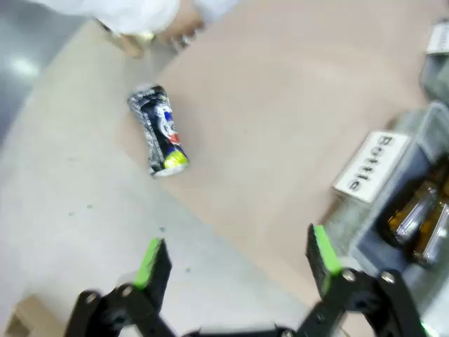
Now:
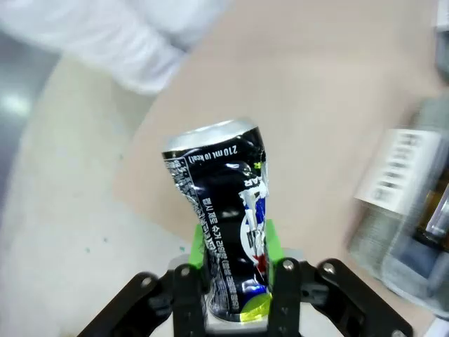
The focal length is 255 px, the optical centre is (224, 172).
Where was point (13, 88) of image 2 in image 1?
[25, 52]
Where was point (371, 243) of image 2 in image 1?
[341, 228]
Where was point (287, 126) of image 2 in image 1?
[279, 112]
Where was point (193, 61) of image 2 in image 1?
[206, 43]
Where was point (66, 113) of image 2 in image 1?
[72, 84]
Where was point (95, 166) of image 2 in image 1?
[91, 139]
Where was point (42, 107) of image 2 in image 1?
[50, 74]
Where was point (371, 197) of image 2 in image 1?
[346, 187]
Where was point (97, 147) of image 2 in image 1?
[96, 122]
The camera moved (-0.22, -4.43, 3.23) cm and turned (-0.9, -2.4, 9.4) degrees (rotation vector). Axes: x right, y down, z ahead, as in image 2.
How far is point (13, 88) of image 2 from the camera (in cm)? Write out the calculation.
Same point in image 1: (25, 52)
Lens distortion: too large to triangulate
Depth: about 115.8 cm
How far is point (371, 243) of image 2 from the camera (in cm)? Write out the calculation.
Same point in image 1: (341, 228)
Lens distortion: too large to triangulate
Depth: about 25.2 cm
